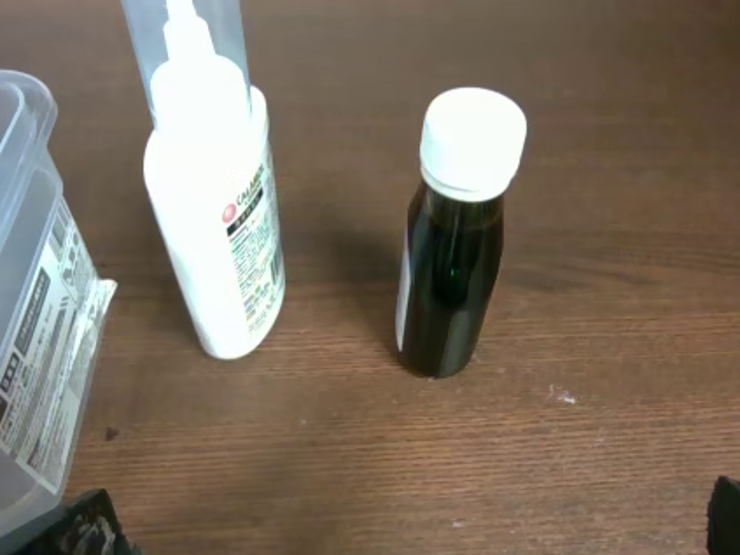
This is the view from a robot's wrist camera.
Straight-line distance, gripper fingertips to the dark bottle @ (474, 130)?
0.113 m.

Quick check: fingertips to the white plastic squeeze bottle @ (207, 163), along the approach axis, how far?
0.099 m.

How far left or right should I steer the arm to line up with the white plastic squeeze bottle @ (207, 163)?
Left: 0.055 m.

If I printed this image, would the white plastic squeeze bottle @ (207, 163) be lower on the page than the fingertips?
No.

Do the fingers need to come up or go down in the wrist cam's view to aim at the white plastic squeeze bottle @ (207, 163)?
Up.

